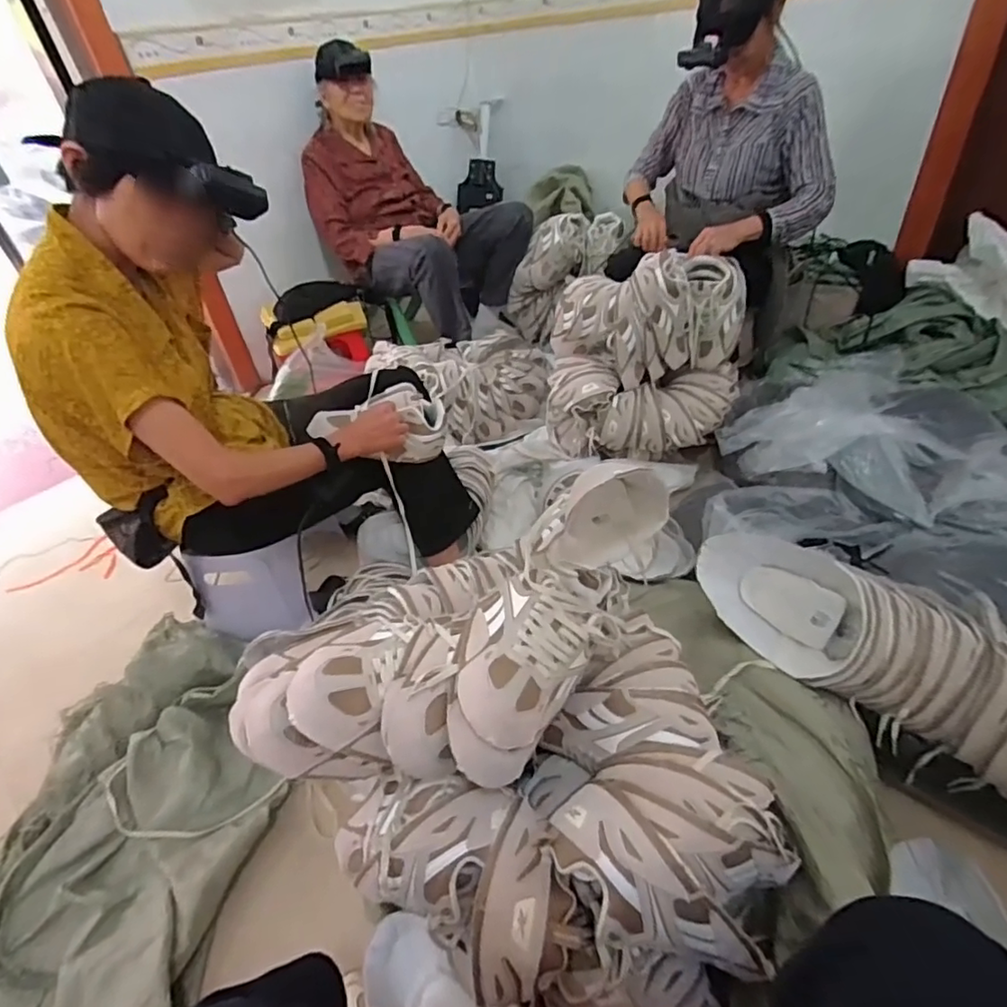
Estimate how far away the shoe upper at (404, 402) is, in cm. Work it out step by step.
Opposite edges: (316, 413), (442, 451)
Actual span: about 24.3 cm
Span in pixels = sqrt((442 - 316)^2 + (451 - 413)^2) = 132 px
Focal length: about 570 px
Distance = focal length * actual span / span in pixels = 570 * 24.3 / 132 = 104.9 cm
